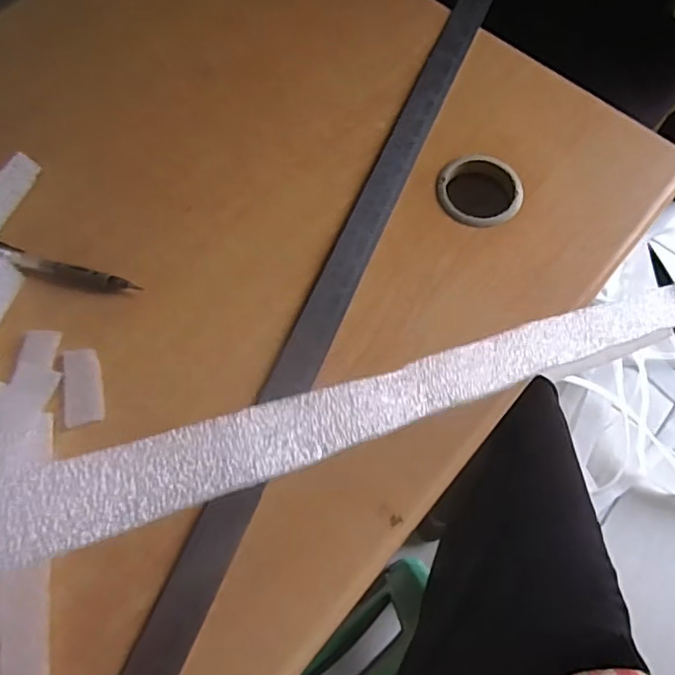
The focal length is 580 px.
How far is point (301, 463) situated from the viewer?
0.215m

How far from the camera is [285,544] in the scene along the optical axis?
358 mm

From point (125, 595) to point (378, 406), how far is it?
0.721 feet

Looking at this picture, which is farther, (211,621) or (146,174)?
(146,174)

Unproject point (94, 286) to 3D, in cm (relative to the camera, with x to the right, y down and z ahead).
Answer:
(-17.4, -3.7, 42.6)

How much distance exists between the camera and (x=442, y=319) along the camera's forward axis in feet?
1.372

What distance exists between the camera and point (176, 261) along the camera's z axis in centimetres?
43.7

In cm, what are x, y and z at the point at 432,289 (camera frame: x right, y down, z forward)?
(7.1, -3.7, 42.5)

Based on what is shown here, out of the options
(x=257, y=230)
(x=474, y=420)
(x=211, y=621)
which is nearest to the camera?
(x=211, y=621)

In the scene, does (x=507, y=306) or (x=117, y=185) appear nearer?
(x=507, y=306)

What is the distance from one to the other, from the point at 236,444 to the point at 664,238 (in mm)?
1348

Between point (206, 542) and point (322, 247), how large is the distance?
218 mm

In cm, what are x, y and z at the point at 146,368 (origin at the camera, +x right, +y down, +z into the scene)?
(-13.1, 2.1, 40.8)

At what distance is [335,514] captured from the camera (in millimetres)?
361

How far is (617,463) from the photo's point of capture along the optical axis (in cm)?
105.0

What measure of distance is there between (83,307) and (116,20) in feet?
0.923

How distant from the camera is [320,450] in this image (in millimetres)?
219

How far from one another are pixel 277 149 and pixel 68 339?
0.215m

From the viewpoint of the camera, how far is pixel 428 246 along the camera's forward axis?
0.437 meters

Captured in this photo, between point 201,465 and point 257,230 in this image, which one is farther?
point 257,230

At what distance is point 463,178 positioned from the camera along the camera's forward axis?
45.8 cm

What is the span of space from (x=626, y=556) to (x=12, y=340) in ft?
3.484

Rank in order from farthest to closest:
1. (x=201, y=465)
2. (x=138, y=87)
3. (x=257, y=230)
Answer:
(x=138, y=87)
(x=257, y=230)
(x=201, y=465)
